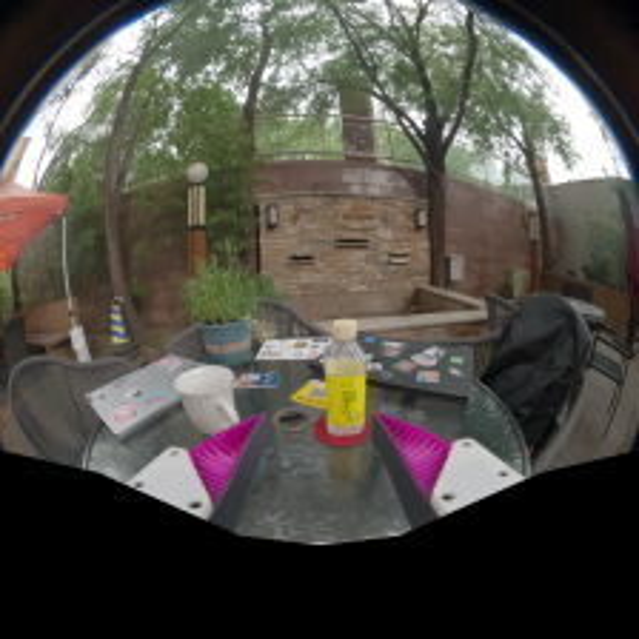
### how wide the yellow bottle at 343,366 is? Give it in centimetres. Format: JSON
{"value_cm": 4.2}

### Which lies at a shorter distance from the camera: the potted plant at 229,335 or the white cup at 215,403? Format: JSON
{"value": "white cup"}

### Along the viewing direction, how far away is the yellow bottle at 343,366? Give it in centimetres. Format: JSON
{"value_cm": 27.1}

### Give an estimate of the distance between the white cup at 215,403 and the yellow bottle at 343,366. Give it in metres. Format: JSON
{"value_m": 0.164}

